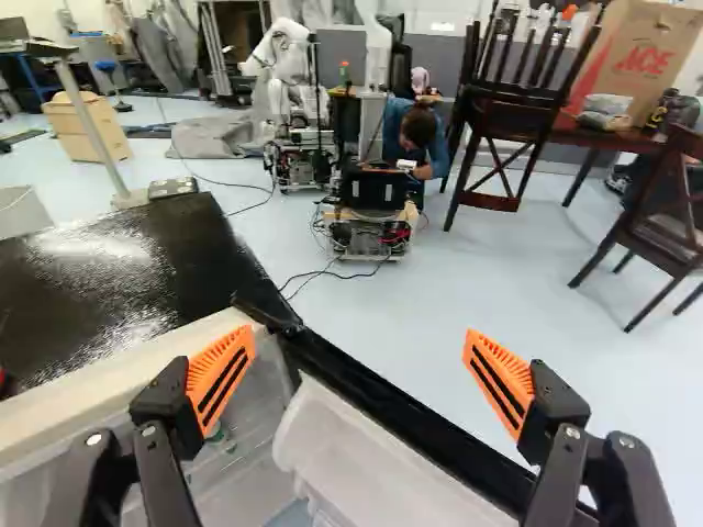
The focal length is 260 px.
pixel (132, 328) z-depth (m) = 0.29
distance from pixel (599, 281) to pixel (323, 97) (m) = 2.28
farther object (pixel (210, 41) | pixel (323, 97)) = pixel (210, 41)
relative depth pixel (312, 219) wrt pixel (395, 198) (m) = 0.74
less depth (pixel (599, 281) vs pixel (444, 392)) = pixel (444, 392)
pixel (132, 328)–pixel (395, 198) distance (m) = 1.16
